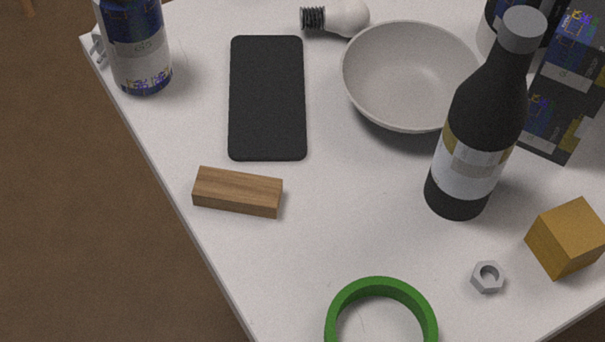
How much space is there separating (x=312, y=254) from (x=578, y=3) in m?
0.312

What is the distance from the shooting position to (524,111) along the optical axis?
1.849ft

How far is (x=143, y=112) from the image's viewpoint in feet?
2.419

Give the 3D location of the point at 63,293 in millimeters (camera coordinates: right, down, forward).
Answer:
(-487, 251, 1503)

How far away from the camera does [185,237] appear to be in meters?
1.581

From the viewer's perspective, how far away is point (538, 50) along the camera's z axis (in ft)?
2.464

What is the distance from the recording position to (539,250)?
65.5cm

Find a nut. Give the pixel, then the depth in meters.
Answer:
[489,268], 0.649 meters

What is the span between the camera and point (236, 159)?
70.5 centimetres

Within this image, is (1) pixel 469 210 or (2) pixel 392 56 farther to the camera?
(2) pixel 392 56

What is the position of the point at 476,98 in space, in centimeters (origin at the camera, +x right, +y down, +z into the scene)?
(13.1, -5.5, 55.6)

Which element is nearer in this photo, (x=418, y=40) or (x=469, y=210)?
(x=469, y=210)

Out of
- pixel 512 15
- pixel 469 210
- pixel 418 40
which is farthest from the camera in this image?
pixel 418 40

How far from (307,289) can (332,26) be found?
29.1cm

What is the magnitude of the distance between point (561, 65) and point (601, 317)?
1050mm

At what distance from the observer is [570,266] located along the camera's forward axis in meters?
0.634

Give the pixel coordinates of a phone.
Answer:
[267, 99]

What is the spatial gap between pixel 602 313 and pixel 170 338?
88.4cm

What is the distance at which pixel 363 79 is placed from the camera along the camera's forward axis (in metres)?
0.756
